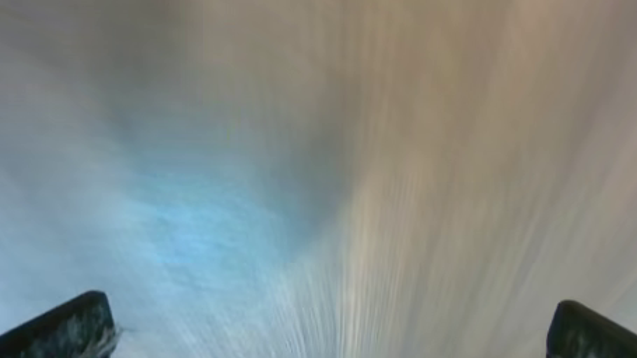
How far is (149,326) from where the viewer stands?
18.0cm

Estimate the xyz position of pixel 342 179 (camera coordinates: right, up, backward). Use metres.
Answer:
(0.009, 0.000, -0.176)

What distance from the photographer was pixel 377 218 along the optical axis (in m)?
0.203

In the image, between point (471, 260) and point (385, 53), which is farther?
point (471, 260)

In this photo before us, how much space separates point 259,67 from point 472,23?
7.8 centimetres

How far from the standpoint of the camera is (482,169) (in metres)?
0.217

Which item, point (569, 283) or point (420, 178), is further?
point (569, 283)

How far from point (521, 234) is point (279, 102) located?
211 mm

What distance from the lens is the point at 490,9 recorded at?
0.153 meters

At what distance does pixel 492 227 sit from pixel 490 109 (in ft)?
0.310

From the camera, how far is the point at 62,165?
12.3cm

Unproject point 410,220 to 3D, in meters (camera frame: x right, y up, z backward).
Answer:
(0.044, -0.020, -0.216)

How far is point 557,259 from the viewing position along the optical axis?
0.346 metres

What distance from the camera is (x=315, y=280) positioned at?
0.212 metres

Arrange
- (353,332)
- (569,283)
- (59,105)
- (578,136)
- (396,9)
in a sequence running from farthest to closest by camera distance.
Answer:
(569,283) > (353,332) > (578,136) > (396,9) > (59,105)

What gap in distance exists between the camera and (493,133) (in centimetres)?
20.1

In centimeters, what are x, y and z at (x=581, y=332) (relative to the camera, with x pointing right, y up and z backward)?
(4.9, -2.8, -8.3)

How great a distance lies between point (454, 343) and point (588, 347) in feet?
0.981

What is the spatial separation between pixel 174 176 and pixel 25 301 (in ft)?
0.202

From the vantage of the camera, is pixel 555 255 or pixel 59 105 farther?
pixel 555 255

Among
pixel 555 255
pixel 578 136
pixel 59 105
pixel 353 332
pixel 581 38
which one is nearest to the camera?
pixel 59 105

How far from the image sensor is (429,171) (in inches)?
7.78

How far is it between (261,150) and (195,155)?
0.070 feet
